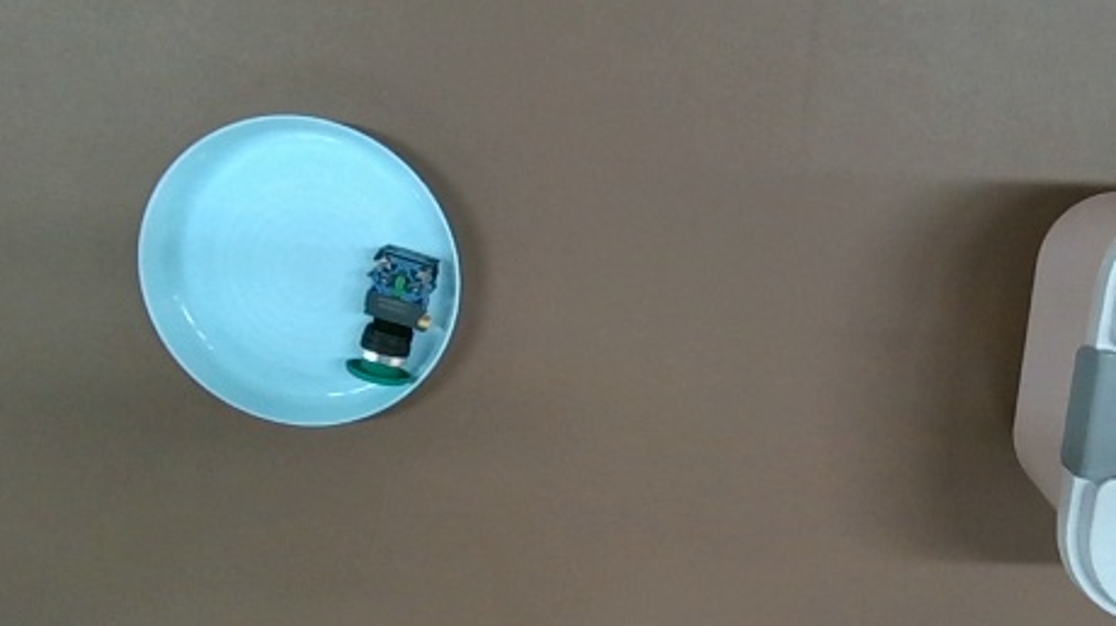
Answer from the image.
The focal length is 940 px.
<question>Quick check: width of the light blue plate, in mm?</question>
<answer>~183 mm.</answer>
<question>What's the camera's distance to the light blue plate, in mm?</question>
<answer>~553 mm.</answer>
